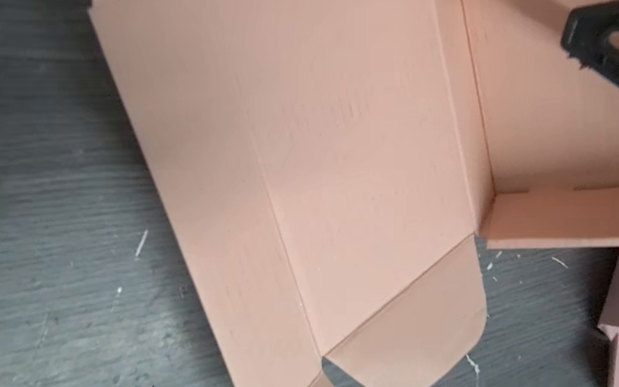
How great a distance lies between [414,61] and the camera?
206 mm

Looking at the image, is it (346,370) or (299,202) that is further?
(346,370)

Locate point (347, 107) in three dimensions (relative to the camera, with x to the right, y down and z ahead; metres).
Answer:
(0.014, -0.031, 0.192)

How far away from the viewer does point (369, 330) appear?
218mm

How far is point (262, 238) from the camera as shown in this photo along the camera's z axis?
180 mm

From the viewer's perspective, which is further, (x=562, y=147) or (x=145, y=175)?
(x=562, y=147)

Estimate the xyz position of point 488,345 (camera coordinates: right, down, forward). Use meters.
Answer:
(0.101, 0.080, 0.304)

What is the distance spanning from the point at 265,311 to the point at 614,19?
0.160 m

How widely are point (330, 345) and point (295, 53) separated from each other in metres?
0.109

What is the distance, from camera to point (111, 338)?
17.2cm

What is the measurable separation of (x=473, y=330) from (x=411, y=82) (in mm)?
113

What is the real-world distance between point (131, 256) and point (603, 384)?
37.0 centimetres

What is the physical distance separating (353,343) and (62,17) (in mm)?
158

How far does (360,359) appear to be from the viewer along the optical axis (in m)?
0.217

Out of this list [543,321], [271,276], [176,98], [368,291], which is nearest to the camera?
[176,98]

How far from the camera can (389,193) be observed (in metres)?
0.210

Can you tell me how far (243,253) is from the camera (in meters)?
0.175

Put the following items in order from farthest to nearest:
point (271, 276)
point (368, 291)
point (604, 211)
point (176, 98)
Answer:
1. point (604, 211)
2. point (368, 291)
3. point (271, 276)
4. point (176, 98)

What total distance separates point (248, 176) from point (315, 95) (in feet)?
0.123

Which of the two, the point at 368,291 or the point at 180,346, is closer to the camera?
the point at 180,346

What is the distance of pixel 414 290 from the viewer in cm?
22.6

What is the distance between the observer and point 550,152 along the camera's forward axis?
24.8 cm

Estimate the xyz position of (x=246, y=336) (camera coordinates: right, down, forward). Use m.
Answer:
(-0.022, 0.046, 0.179)
